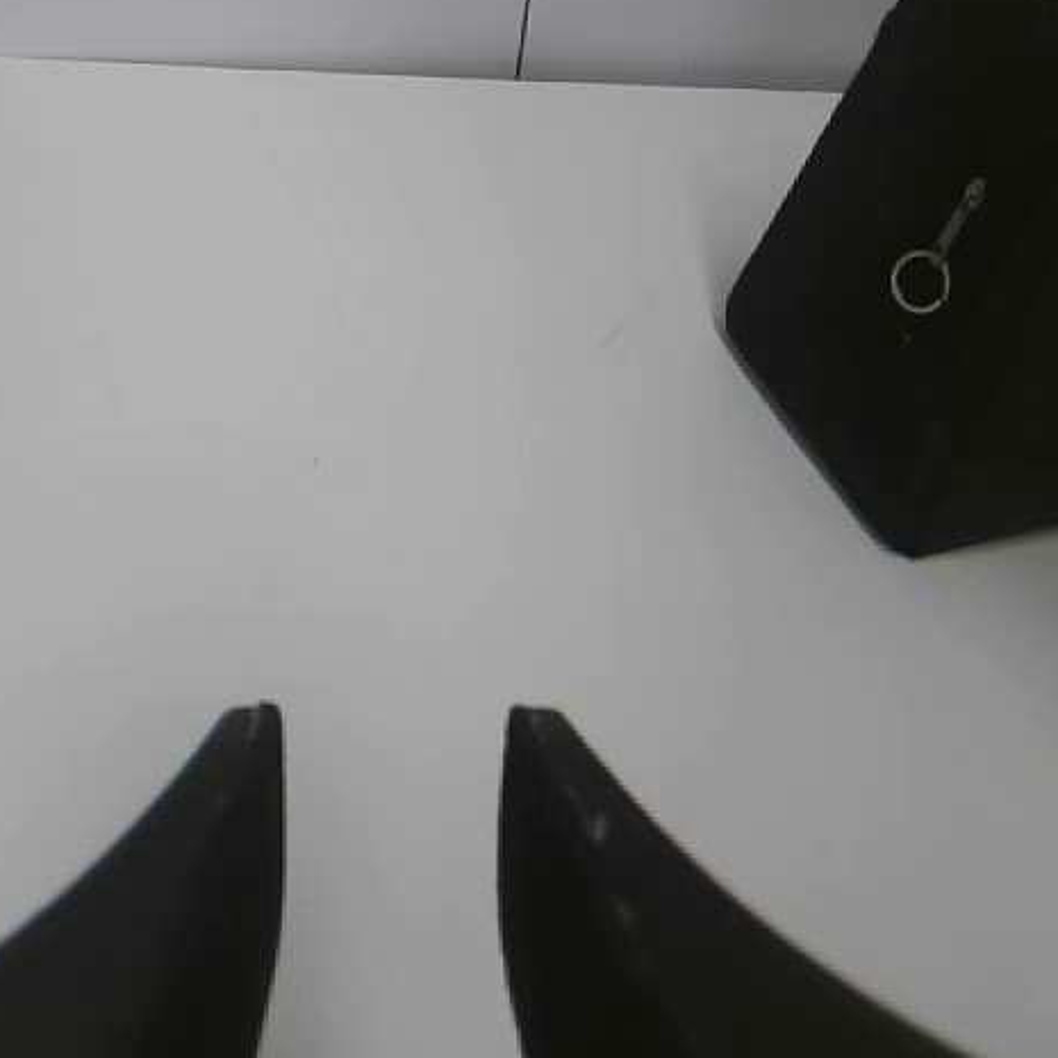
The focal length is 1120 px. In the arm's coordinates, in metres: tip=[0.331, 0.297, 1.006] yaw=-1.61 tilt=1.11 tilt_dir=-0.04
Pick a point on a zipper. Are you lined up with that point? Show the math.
Zipper: at (936, 260)
Where the gripper would land if lowered straight down: below the picture
Error right in the picture ≈ 0.193 m
Error up in the picture ≈ 0.268 m
Picture right, in the arm's axes = (cos(yaw), sin(yaw)) = (cos(-1.61), sin(-1.61)) = (-0.039, -0.999)
Picture up, in the arm's axes = (-sin(yaw), cos(yaw)) = (0.999, -0.039)
Move = error right × picture right + error up × picture up = 0.193 × (-0.039, -0.999) + 0.268 × (0.999, -0.039) = (0.260, -0.203) m
Goal = tip + move = (0.331, 0.297) + (0.260, -0.203) = (0.591, 0.094) m
Length of the move = √(0.260² + (-0.203)²) = 0.330 m
Lined up (within 0.02 m)? 0.330 ≥ 0.02, so no
